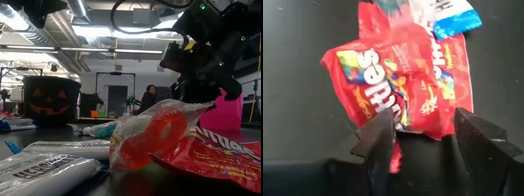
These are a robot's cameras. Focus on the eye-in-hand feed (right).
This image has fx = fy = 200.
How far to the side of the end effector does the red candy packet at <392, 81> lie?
0.017 meters left.

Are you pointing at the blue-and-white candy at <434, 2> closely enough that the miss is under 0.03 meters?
No.

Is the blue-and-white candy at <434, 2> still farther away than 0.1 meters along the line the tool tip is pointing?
No.

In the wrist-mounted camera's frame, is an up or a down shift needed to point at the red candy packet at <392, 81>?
Up.

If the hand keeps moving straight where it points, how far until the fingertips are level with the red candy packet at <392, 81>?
0.008 meters.

